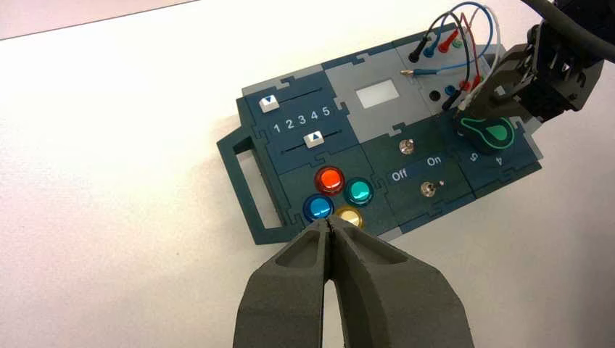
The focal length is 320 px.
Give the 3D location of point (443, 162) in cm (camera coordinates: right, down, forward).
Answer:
(15.6, -1.7, 35.8)

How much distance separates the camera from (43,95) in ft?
1.293

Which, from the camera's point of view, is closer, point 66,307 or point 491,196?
point 66,307

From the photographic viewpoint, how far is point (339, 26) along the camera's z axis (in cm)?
47.0

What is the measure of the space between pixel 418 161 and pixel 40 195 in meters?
0.443

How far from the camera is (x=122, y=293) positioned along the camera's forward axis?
356 millimetres

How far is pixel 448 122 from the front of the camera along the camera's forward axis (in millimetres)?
372

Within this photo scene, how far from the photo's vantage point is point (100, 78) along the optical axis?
408 mm

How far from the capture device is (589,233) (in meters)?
0.451

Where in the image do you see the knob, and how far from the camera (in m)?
(488, 132), 0.351 m

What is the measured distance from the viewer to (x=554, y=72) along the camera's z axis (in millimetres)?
237

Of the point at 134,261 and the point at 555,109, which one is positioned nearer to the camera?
the point at 555,109

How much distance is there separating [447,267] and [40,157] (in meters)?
0.530

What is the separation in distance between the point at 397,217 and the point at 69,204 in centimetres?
38.1

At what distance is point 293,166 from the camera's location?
1.098 ft

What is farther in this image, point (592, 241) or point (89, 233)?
point (592, 241)

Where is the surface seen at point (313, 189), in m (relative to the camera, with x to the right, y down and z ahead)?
(0.007, 0.014, 0.332)

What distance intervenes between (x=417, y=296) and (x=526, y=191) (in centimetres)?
48.3
